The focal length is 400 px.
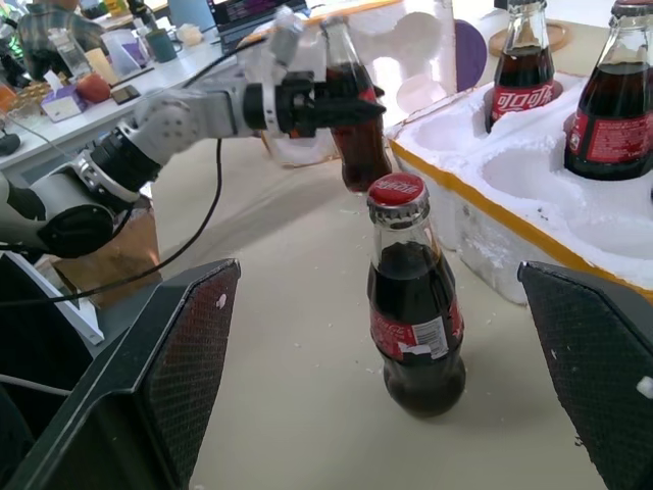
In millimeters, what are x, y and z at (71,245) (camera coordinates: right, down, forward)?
(-256, 1, 409)

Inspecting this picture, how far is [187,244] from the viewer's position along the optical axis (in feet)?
1.617

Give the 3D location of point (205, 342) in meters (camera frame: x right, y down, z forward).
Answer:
(-0.022, 0.019, 0.077)

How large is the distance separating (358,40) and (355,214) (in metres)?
0.199

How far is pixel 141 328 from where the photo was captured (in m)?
0.065

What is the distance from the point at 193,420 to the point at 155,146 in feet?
1.268

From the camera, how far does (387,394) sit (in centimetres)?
29.5

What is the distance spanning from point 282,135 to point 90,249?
235 millimetres

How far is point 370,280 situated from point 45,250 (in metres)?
0.363

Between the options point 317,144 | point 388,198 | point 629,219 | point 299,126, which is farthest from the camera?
point 317,144

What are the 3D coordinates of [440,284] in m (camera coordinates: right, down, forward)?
(0.063, 0.021, 0.216)

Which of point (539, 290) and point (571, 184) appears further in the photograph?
point (571, 184)

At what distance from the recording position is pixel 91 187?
1.339 feet

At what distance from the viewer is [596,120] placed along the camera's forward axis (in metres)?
0.283

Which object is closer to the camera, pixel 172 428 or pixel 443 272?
pixel 172 428

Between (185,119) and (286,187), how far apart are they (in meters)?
0.181

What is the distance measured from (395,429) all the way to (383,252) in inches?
5.59

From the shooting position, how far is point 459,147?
0.367 m

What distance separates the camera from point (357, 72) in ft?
1.302

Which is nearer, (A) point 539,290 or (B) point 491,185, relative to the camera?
(A) point 539,290

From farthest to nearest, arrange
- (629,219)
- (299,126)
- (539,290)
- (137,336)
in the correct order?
(299,126)
(629,219)
(539,290)
(137,336)

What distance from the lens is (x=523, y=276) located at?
0.326 ft

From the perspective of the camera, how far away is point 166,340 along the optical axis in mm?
63
